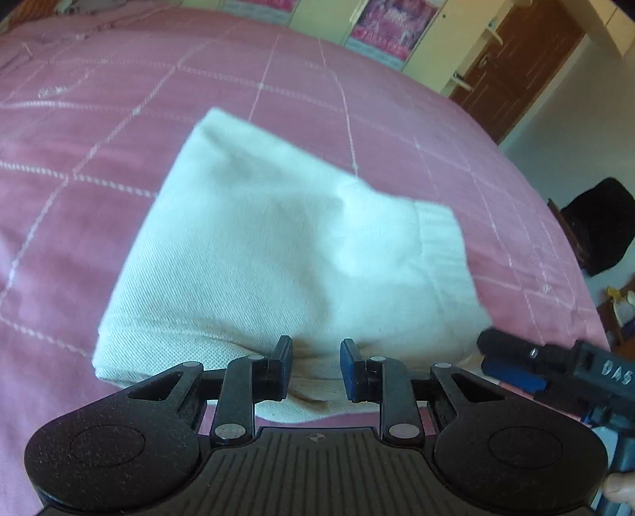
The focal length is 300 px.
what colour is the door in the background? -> reddish brown
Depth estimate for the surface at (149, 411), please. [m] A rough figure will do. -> 0.06
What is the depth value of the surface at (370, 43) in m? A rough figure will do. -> 1.43
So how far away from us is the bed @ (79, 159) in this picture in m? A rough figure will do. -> 0.22
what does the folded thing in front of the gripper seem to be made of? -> it looks like a soft woven fabric.
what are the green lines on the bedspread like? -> the lines are white, not green
